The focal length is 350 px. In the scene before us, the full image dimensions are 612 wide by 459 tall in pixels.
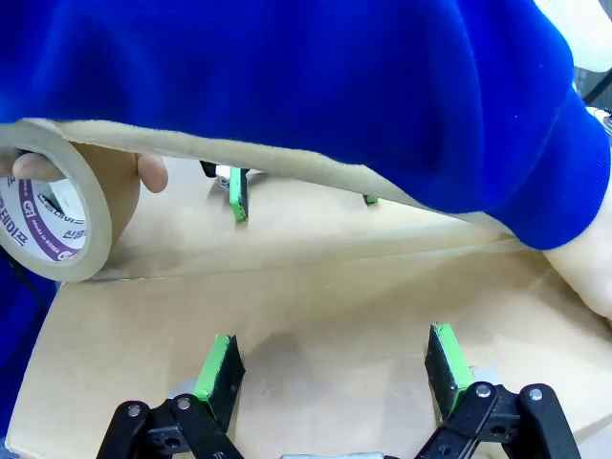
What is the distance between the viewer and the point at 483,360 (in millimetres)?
241

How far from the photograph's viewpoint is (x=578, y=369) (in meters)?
0.212

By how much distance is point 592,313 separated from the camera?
24.9 cm

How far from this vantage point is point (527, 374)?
22.3 centimetres

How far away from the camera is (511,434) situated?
107mm

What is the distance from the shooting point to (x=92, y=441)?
21.6cm

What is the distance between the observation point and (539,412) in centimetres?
9.8

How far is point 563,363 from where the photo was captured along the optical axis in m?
0.220

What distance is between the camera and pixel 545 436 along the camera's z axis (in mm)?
87
